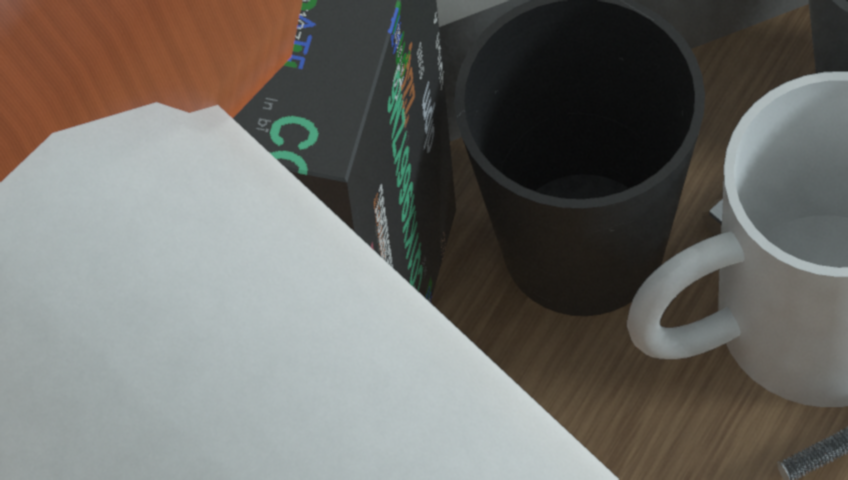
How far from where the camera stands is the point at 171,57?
496 millimetres

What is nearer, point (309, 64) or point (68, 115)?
point (68, 115)

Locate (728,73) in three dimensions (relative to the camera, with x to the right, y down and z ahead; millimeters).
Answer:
(103, -57, 1212)

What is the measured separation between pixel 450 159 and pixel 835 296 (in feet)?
0.478

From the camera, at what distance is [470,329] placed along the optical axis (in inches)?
46.16

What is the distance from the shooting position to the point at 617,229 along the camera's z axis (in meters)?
1.103

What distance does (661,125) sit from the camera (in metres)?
1.145

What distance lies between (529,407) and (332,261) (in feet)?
0.129

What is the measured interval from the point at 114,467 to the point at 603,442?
2.219ft

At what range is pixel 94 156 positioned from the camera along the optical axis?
0.486m

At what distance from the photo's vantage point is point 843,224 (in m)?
1.179

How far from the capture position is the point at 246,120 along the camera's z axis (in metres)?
0.999

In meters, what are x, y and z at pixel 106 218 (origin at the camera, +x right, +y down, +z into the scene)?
(-0.043, -0.003, 0.484)

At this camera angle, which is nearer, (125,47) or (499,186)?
(125,47)

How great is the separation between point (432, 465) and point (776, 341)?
63.7 cm

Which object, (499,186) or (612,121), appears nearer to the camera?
(499,186)

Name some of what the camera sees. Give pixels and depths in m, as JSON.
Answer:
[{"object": "cup", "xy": [580, 138], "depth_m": 1.176}]

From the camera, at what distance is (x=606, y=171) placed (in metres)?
1.189
